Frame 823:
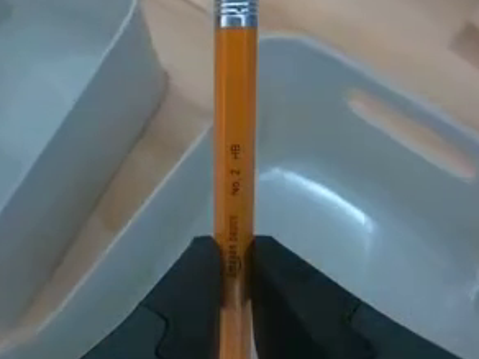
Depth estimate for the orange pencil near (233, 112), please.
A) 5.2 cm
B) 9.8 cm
B
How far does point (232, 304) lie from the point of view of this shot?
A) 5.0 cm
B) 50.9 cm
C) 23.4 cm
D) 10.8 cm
D
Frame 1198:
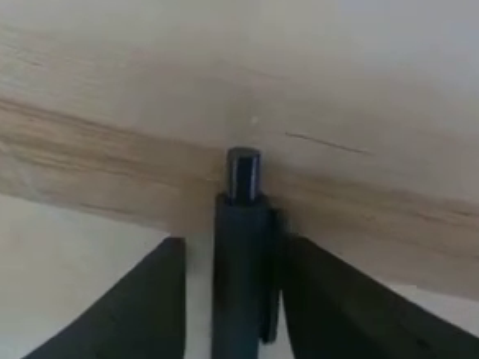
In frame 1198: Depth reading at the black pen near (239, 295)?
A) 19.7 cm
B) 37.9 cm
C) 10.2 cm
C
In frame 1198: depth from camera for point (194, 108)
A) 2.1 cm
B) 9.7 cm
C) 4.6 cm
B
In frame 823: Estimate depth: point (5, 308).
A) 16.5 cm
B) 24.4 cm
B
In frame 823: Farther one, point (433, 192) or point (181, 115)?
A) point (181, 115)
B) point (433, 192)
A
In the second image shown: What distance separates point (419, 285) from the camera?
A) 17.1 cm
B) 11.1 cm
B
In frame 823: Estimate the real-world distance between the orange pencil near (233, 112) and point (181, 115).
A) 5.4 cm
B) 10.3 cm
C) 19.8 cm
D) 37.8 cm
C
